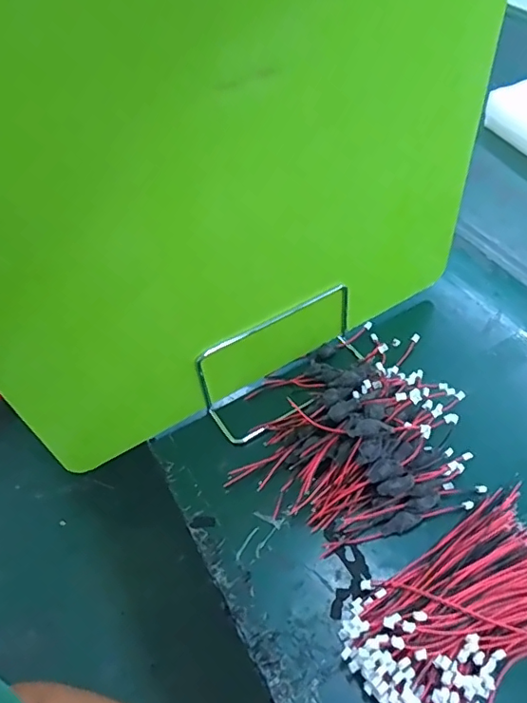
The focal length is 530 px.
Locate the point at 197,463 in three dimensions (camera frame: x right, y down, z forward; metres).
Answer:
(-0.055, 0.094, 0.445)

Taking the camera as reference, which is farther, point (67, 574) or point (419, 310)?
point (67, 574)

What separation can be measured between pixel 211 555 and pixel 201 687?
71.8 centimetres

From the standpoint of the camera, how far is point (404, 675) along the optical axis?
12.44 inches

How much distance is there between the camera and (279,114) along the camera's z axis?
32.9cm

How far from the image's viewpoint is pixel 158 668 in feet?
3.176

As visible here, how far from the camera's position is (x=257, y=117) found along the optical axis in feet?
1.062

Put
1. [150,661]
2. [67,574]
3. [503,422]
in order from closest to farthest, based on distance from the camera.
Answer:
[503,422], [150,661], [67,574]

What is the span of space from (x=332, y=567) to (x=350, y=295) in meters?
0.228

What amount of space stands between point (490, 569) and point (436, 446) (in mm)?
95

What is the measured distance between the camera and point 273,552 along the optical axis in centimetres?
39.3

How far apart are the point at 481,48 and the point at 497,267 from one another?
0.829 feet

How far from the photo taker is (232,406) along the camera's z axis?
1.568 ft

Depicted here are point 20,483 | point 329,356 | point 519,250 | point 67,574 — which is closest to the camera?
point 329,356

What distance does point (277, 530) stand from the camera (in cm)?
40.2

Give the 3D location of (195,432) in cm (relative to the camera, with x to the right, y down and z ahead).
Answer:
(-6.0, 7.2, 46.7)

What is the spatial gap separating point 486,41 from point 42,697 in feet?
1.633

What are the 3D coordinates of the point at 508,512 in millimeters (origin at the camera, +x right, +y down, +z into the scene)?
(185, 122, 391)

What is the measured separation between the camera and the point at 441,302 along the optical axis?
0.526 meters

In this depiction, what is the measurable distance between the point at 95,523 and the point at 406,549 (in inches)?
37.37

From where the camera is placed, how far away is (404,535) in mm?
389

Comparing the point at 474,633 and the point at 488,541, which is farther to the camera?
the point at 488,541
